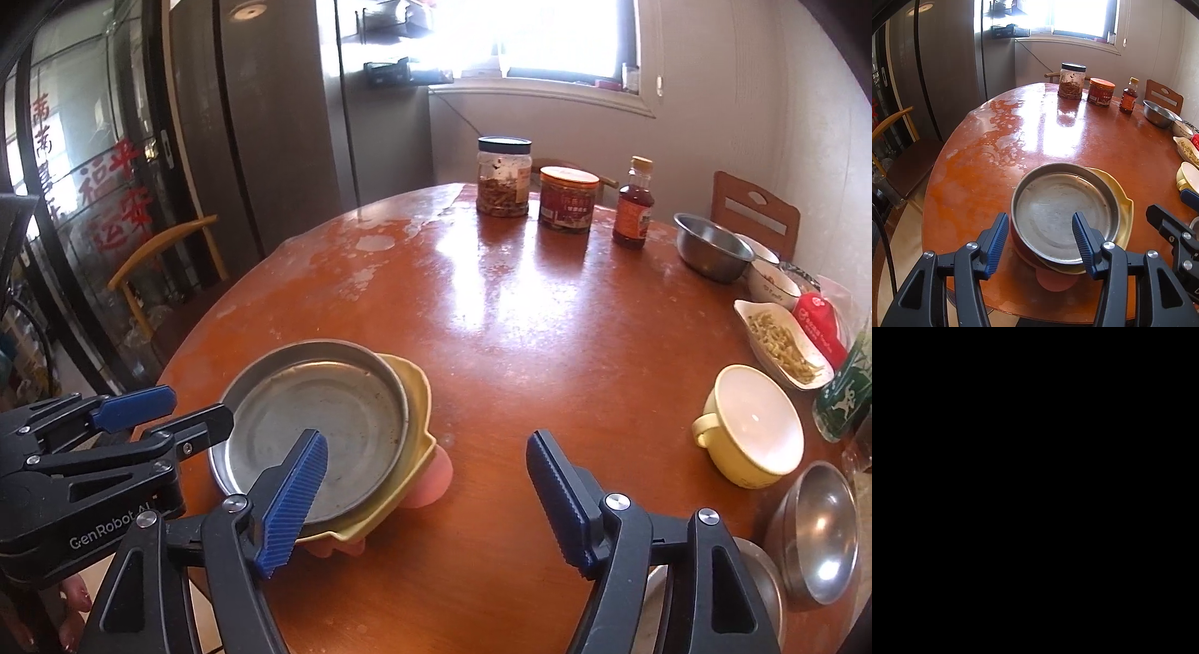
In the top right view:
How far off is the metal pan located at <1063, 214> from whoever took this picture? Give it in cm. Roughly 19.0 centimetres.
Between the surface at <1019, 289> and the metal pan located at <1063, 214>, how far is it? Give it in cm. roughly 11.5 centimetres
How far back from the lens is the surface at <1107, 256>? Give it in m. Around 0.064 metres.
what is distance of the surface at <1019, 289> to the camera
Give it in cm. 14.1 centimetres.
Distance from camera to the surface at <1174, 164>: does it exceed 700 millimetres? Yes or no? No
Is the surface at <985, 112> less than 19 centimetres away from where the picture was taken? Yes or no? No
